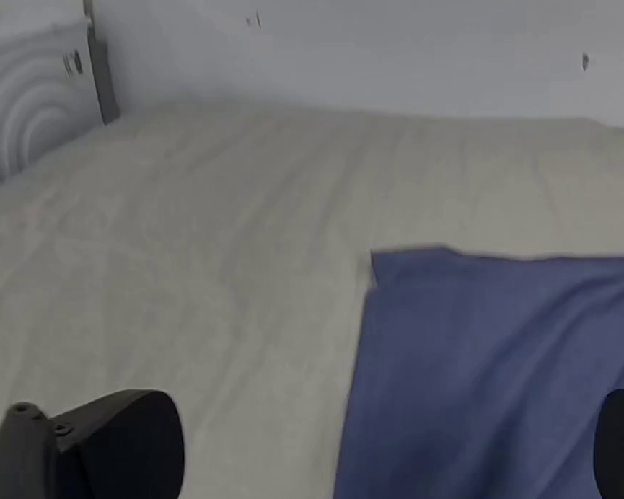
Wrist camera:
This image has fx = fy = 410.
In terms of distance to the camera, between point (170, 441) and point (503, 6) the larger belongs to point (503, 6).
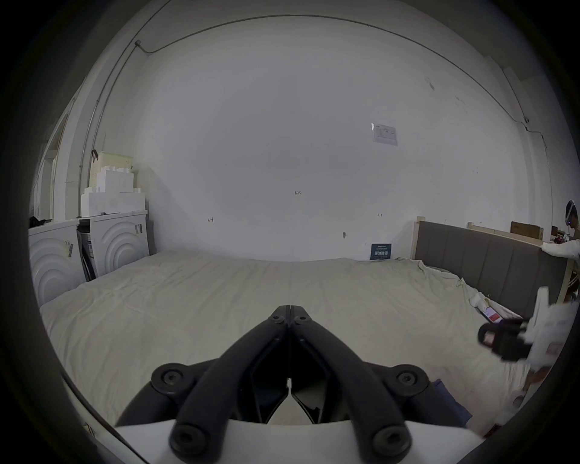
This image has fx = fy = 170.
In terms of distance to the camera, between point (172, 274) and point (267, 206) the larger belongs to point (267, 206).
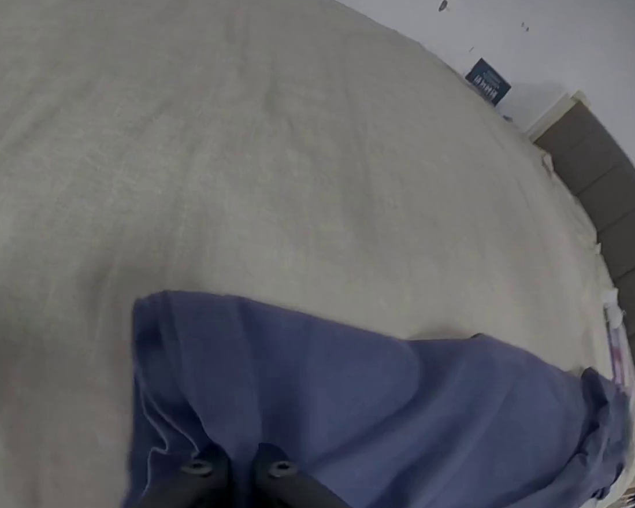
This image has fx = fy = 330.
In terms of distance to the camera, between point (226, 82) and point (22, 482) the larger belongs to point (226, 82).
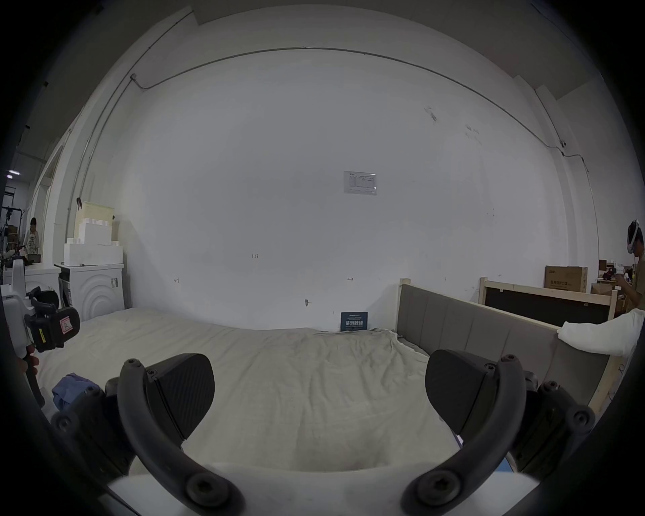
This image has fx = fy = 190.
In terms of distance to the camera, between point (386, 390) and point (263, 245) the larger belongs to point (263, 245).
